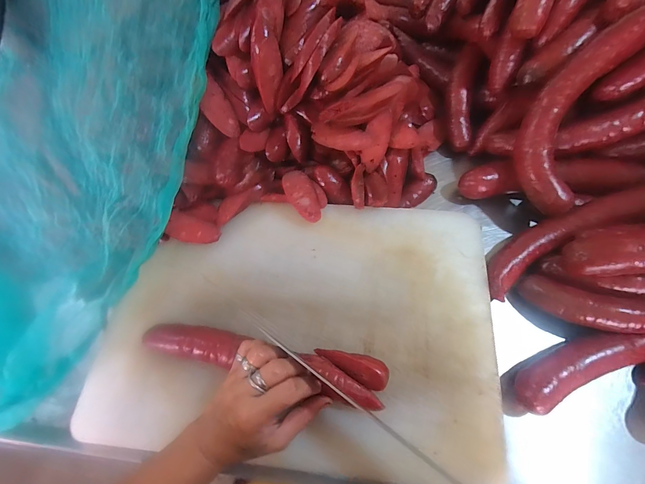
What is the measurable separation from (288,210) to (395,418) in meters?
0.271

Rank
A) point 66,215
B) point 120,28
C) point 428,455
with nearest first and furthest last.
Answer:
point 428,455
point 120,28
point 66,215

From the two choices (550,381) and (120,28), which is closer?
(550,381)

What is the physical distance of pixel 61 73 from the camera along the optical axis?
0.371m

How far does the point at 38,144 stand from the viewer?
1.247 feet

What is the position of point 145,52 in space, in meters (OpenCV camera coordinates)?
(-0.203, -0.218, 0.361)

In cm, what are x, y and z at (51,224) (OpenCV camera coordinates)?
(-34.1, -2.2, 39.6)

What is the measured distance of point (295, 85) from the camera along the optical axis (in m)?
0.393

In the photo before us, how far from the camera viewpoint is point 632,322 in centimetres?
31.4

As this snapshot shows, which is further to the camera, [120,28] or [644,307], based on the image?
[120,28]

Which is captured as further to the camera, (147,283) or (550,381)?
(147,283)

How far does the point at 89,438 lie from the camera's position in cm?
32.4

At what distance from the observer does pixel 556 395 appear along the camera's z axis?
1.009 ft

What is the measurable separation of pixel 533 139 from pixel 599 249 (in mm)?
144

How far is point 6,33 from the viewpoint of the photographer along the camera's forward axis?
1.179 ft

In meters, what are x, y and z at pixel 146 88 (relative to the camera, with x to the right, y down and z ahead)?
(-0.202, -0.176, 0.360)

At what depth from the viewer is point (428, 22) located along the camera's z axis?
0.484 meters

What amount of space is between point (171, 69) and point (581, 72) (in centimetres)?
46.6

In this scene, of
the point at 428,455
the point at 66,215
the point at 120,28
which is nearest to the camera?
the point at 428,455

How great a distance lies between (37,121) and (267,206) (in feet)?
0.942

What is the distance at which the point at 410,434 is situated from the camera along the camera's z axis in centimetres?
30.7

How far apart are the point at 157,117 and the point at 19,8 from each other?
210mm

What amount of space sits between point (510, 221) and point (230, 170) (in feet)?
1.217
